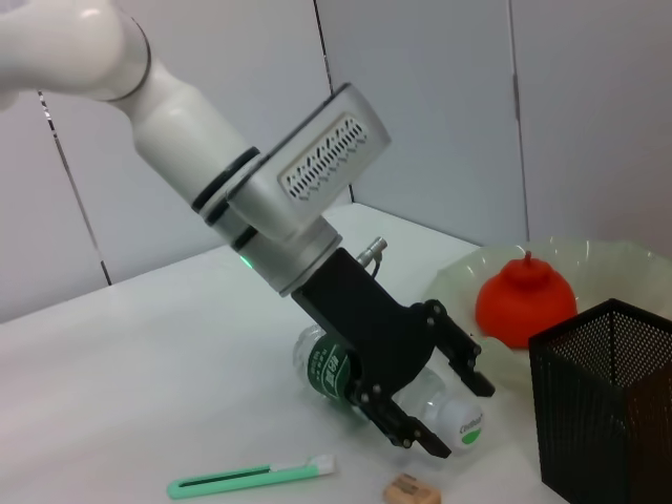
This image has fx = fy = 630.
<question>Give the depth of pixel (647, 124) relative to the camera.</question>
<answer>Somewhere near 53.5 cm.</answer>
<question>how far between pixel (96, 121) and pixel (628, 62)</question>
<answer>Estimated: 64.7 cm.</answer>
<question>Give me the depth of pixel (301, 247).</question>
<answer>39.4 cm from the camera.</answer>
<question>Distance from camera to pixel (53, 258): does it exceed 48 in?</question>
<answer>No</answer>
